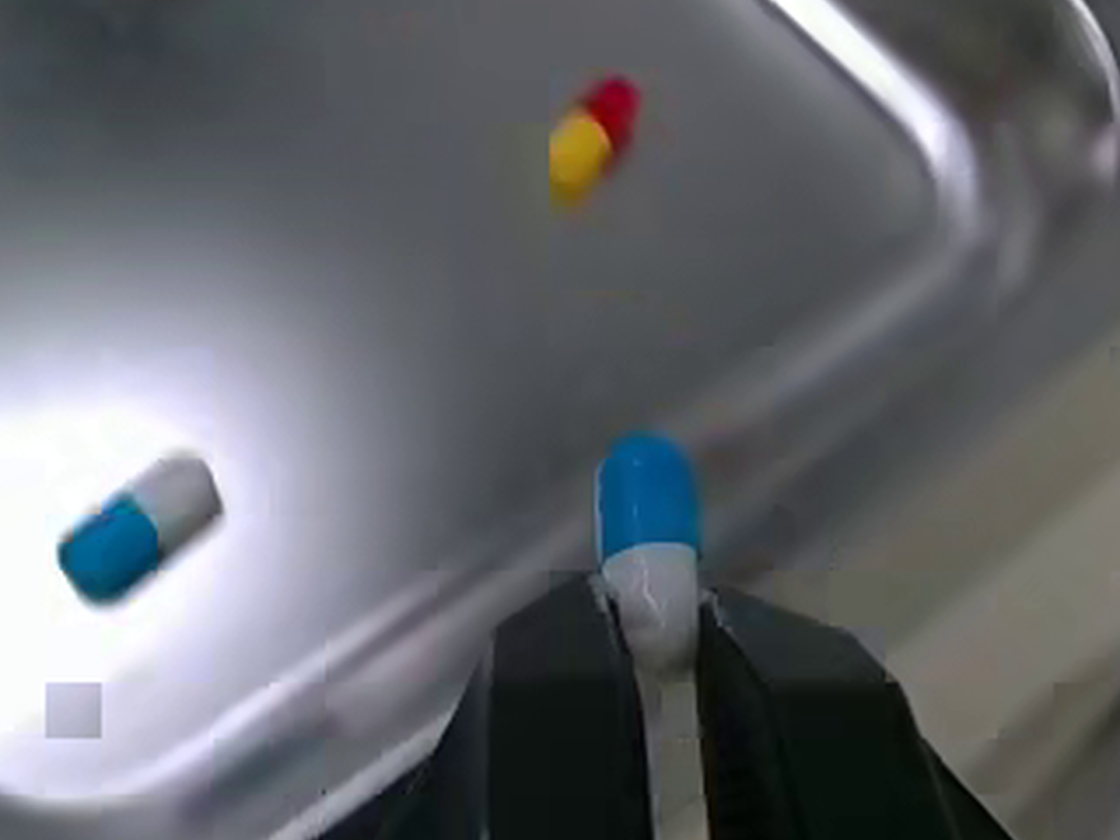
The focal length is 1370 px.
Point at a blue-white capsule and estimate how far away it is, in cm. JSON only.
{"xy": [173, 498], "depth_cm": 17.4}
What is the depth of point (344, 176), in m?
0.197
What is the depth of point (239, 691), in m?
0.165
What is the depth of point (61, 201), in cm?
19.1
